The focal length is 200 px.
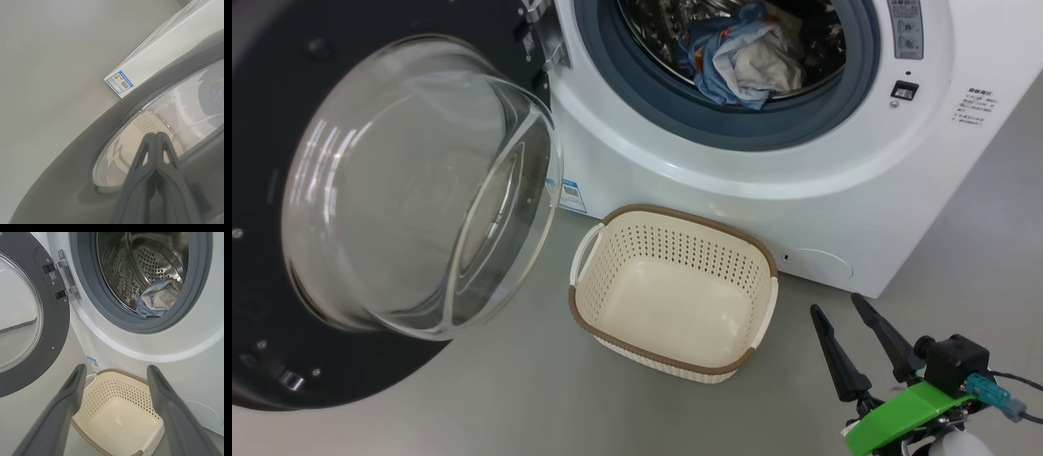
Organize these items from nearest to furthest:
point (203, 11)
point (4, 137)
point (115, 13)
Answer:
point (203, 11)
point (4, 137)
point (115, 13)

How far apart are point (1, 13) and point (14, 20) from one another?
3.5 centimetres

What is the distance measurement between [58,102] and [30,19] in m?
0.274

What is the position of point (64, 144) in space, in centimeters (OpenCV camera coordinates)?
(-13.4, 9.4, 64.1)

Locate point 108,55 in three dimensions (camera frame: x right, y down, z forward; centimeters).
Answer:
(-1.1, -21.1, 75.9)

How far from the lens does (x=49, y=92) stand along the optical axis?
0.663 m

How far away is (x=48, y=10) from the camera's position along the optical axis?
0.706 meters

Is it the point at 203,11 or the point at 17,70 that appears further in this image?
the point at 17,70

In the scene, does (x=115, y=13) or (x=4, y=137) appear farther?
(x=115, y=13)

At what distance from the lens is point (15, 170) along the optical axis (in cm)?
57.4

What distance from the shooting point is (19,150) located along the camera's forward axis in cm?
59.0

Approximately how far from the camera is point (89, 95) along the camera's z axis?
719 millimetres

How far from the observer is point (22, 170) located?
1.905 feet

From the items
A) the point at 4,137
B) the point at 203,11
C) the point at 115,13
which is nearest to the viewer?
the point at 203,11

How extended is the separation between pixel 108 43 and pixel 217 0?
484mm

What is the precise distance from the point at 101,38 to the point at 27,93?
0.322 meters

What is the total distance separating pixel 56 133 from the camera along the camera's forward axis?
640 mm

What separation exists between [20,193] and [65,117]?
22.5 centimetres

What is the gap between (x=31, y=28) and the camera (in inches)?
26.49

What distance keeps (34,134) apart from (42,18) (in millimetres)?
371

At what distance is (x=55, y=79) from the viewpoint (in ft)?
2.229

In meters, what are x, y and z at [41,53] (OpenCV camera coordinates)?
(-0.214, -0.181, 0.676)
